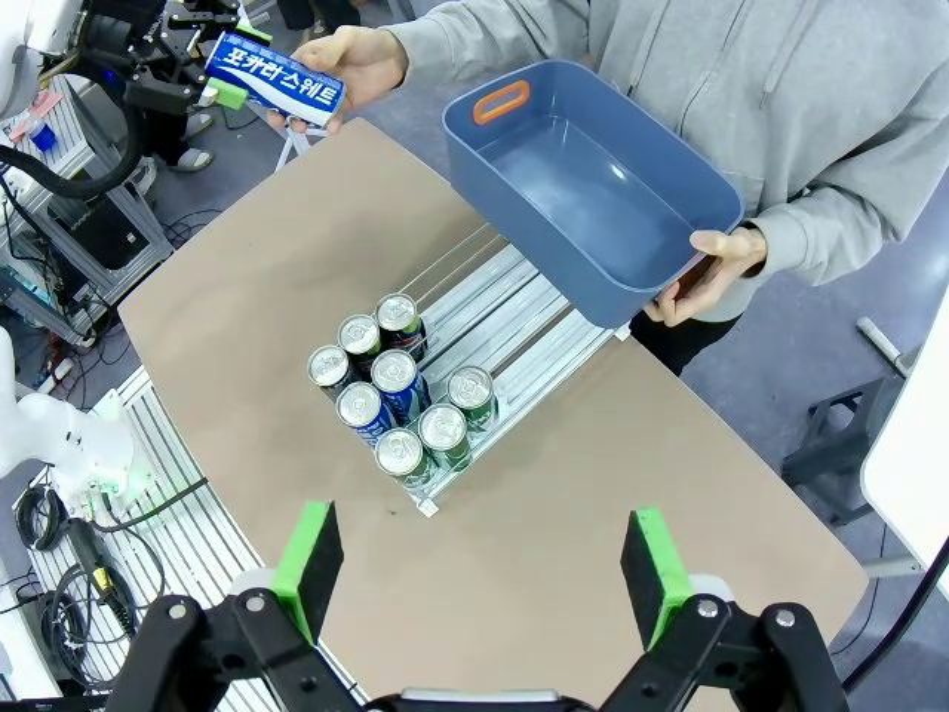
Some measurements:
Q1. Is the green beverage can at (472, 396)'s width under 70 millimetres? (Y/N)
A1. Y.

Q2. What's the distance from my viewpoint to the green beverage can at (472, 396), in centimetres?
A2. 57.8 centimetres.

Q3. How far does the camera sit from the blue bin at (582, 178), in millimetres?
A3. 575 millimetres.

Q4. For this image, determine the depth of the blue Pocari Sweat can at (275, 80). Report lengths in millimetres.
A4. 392 millimetres.

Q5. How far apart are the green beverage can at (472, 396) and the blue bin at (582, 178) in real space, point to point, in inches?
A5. 10.9 inches.

